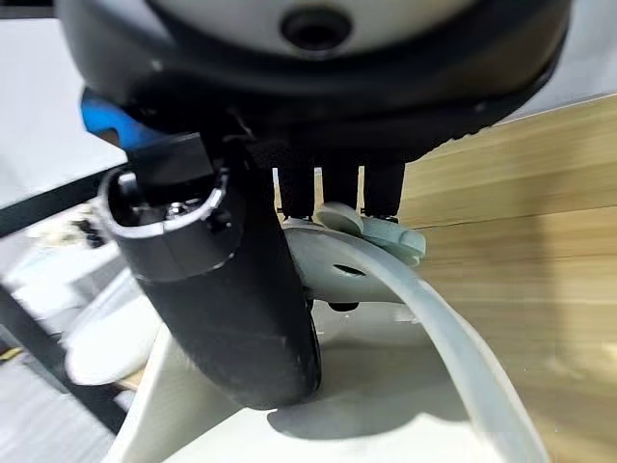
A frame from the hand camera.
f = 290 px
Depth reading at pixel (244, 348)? The estimated depth of pixel (244, 348) from the camera is 7.0 centimeters.
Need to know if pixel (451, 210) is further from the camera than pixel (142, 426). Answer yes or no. yes
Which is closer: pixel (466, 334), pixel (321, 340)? Weighing pixel (466, 334) against pixel (321, 340) for camera distance, the nearer is pixel (466, 334).
